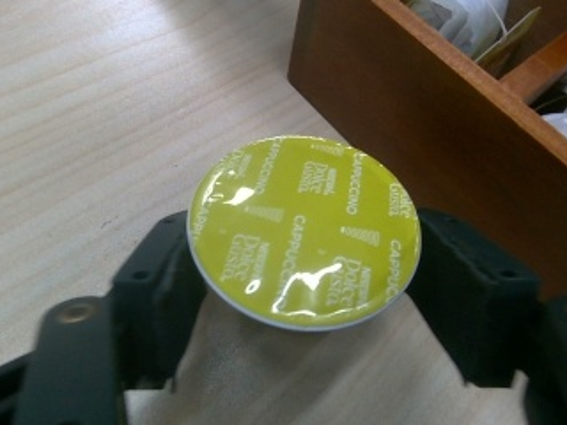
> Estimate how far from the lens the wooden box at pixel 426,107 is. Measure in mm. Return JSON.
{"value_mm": 107}
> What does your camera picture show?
It shows a cappuccino capsule with a yellow-green lid held between my black gripper fingers, next to a brown wooden box on a light wood-grain surface.
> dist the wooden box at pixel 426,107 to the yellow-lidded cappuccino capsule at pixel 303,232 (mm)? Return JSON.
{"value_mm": 57}
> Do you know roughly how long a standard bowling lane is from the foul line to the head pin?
About 18 metres (60 feet).
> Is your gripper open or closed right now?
It's closed around a coffee capsule.
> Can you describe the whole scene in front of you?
I'm holding a coffee capsule with a shiny yellow-green lid between my two dark gripper fingers, above a light wood-grain surface. At the upper right is a brown wooden box with a divider and some items inside, including what look like pale wrapped packets.
